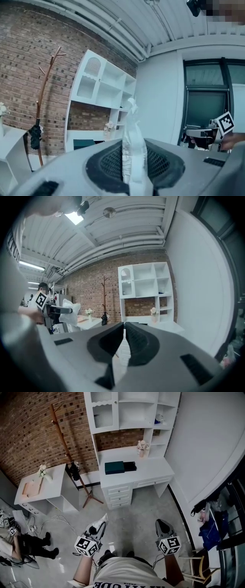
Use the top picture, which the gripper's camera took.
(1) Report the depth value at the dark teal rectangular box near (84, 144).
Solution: approx. 69.0 cm
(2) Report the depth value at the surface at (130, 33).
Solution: approx. 135.9 cm
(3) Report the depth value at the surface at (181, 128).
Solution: approx. 105.8 cm
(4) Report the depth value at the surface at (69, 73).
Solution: approx. 97.7 cm
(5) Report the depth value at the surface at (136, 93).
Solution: approx. 178.2 cm
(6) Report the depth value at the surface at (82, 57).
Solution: approx. 108.6 cm
